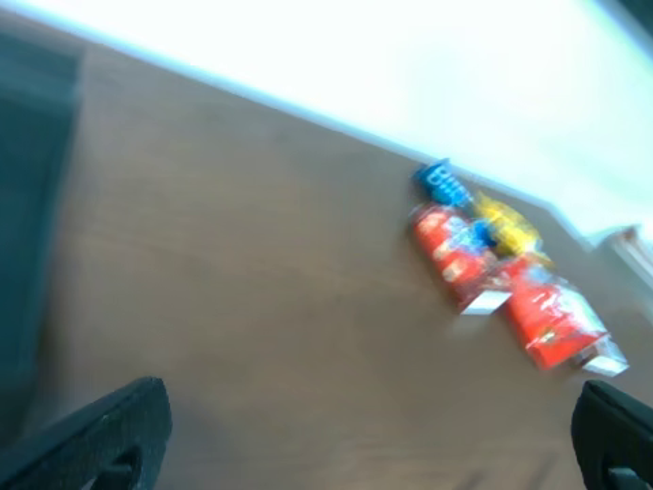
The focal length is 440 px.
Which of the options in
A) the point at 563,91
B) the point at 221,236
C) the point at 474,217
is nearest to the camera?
the point at 221,236

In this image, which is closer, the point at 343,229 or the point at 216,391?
the point at 216,391

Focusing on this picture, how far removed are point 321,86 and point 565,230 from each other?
0.656 m

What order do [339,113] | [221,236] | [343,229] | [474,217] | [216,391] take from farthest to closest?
[339,113]
[474,217]
[343,229]
[221,236]
[216,391]

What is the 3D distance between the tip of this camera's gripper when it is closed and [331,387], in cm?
23.8

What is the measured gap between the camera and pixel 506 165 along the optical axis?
35.39 inches

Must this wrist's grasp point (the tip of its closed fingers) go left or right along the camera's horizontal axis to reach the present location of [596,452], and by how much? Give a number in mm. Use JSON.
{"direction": "right", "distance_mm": 45}

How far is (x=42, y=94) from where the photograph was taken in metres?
0.403

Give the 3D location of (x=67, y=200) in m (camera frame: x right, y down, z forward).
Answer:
(-0.183, -0.031, 0.330)

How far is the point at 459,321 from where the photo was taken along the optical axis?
46.7 cm

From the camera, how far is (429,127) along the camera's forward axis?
0.770 metres

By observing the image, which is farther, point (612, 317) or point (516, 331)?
point (612, 317)

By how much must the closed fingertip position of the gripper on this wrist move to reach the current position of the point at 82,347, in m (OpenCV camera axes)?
(-0.144, 0.024, 0.164)

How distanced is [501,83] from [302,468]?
0.716m

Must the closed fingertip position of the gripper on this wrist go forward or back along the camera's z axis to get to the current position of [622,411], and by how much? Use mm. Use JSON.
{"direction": "back", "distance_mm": 22}

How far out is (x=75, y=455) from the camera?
0.232 ft

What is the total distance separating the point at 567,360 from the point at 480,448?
255 mm

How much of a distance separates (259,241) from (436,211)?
0.804 ft

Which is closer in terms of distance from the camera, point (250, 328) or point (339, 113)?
point (250, 328)

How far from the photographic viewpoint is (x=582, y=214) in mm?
1105

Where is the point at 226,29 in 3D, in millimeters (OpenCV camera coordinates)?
(-124, -271, 566)

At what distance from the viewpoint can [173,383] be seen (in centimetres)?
26.8

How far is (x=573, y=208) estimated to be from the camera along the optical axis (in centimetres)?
107.7

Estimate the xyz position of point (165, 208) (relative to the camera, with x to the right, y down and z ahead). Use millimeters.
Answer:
(-131, -29, 375)

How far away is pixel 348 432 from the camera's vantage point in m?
0.301

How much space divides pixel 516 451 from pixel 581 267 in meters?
0.586

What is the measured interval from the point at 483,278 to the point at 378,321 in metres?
0.155
